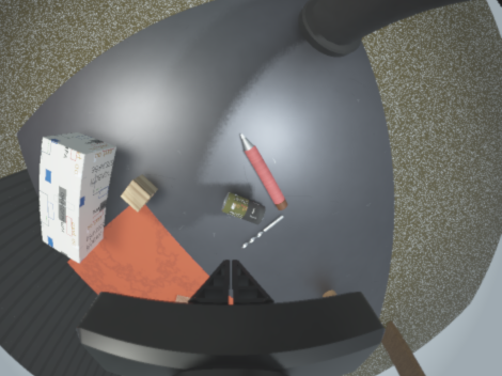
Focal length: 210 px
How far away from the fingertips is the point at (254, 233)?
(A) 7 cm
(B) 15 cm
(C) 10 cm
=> B
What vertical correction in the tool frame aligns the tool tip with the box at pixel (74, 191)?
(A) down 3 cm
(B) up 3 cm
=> B
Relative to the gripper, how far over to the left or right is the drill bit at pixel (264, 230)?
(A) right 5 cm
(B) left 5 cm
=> A
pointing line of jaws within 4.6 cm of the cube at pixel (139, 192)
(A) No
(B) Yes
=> A
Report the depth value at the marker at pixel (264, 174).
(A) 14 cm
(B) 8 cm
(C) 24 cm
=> C
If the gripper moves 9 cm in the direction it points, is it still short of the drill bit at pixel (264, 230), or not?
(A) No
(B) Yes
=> B
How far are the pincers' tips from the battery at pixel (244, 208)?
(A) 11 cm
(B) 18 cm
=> A
